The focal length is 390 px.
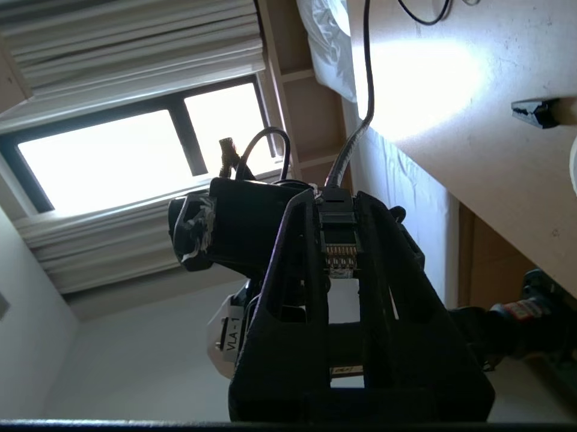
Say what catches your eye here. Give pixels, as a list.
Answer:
- connector [340,252]

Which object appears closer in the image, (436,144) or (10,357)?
(436,144)

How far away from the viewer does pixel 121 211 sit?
9.328ft

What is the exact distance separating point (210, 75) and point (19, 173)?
1.519 metres

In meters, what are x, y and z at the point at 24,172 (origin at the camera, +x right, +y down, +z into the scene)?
(-1.832, -0.303, 2.772)

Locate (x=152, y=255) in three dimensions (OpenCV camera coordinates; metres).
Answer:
(-1.053, 0.309, 3.082)

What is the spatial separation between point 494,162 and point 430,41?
0.810 feet

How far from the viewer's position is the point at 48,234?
2835 millimetres

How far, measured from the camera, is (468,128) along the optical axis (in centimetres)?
59.7

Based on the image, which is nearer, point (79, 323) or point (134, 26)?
point (134, 26)

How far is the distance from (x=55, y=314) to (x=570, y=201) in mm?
3264

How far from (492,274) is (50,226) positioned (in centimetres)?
281.3

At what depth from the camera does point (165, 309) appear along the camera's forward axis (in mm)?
3065

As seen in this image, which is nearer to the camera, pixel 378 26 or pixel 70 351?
pixel 378 26

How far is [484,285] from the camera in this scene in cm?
139.3

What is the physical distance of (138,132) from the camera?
277.6cm

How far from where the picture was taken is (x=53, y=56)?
7.761ft

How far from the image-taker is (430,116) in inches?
28.54
